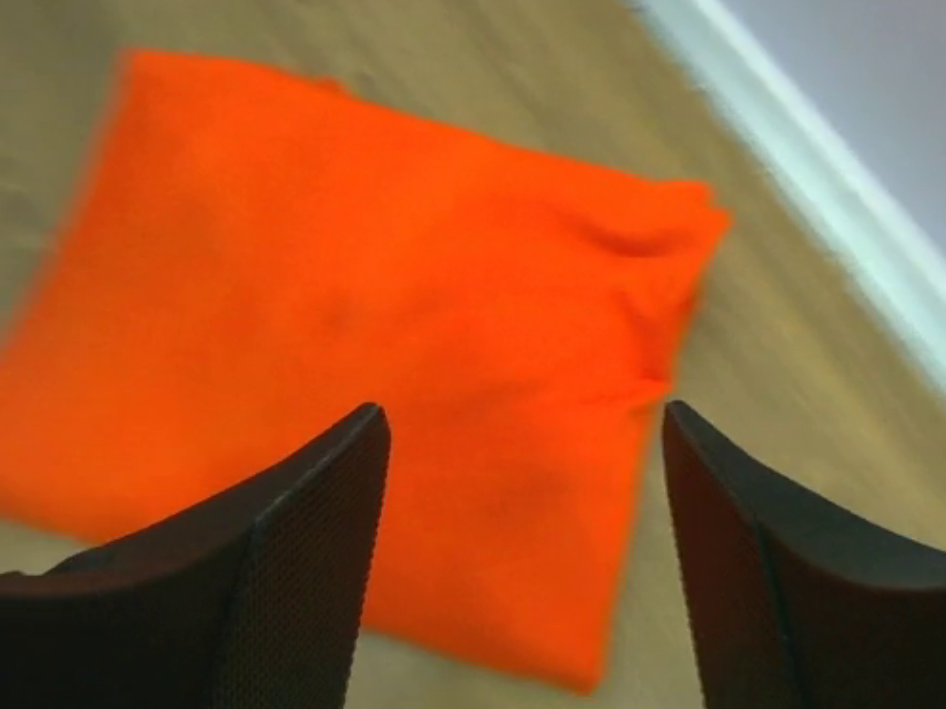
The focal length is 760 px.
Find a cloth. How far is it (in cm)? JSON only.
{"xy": [285, 252], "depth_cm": 30.6}
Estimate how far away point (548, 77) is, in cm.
37.7
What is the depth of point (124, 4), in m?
0.384
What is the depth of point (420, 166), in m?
0.327
